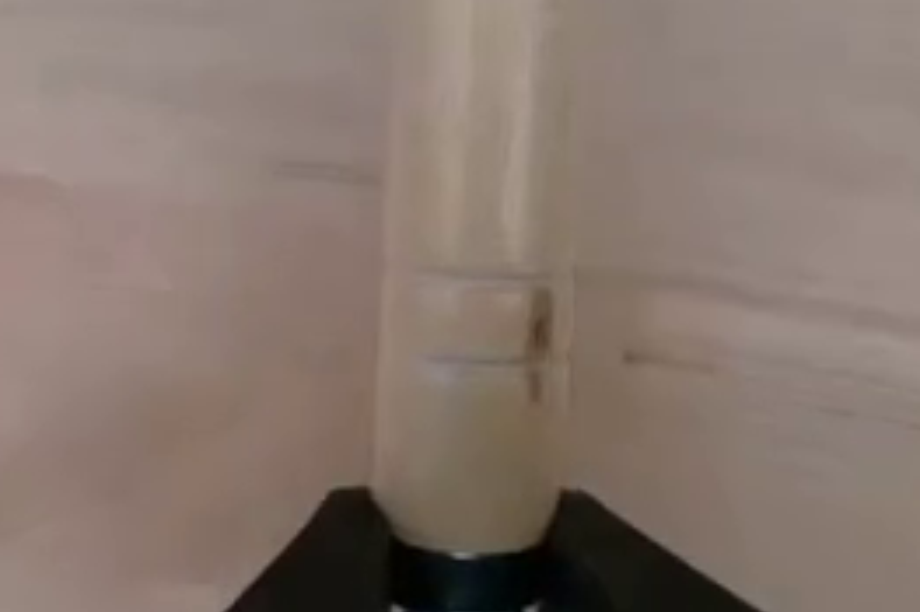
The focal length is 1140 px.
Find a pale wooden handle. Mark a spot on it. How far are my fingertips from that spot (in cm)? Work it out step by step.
Where the fingertips would meet: pixel (467, 555), depth ≈ 11.0 cm
Pale wooden handle: pixel (442, 166), depth ≈ 9.5 cm
Forward = object depth - fingertip depth = 9.5 - 11.0 = -1.5 cm
Right of the fingertips ≈ -0.3 cm
Down from the fingertips ≈ -3.5 cm
Total distance = √(forward² + right² + down²) = √((-1.5)² + (-0.3)² + (-3.5)²) = 3.8 cm
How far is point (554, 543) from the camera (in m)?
0.093
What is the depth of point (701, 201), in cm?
13.4
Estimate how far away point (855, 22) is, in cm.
13.1
